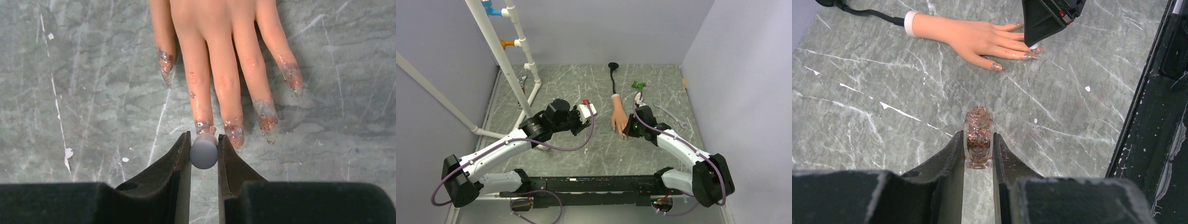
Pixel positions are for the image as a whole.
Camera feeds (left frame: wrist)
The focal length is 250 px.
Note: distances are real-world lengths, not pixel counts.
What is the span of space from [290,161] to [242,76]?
7.5cm

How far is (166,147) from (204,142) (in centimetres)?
10.6

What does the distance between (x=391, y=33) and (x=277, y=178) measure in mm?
125

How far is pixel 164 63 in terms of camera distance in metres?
0.185

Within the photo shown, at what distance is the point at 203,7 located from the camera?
14.8 centimetres

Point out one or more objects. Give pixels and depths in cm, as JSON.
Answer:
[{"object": "grey brush cap", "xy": [205, 151], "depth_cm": 13.0}]

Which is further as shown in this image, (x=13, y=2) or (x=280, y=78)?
(x=13, y=2)

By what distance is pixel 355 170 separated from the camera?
6.60 inches

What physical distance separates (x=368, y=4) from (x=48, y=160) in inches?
13.84

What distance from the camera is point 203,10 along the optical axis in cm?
14.9

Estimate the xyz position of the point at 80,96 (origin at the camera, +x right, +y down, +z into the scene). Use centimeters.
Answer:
(-11.9, -1.6, 25.8)

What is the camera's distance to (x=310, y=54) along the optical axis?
0.160 metres

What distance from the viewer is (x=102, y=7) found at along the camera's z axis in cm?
21.8

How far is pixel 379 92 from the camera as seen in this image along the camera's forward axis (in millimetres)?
149

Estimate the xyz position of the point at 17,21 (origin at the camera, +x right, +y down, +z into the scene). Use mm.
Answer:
(-188, -94, 266)

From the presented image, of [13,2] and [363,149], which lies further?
[13,2]

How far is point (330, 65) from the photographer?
15.6 centimetres
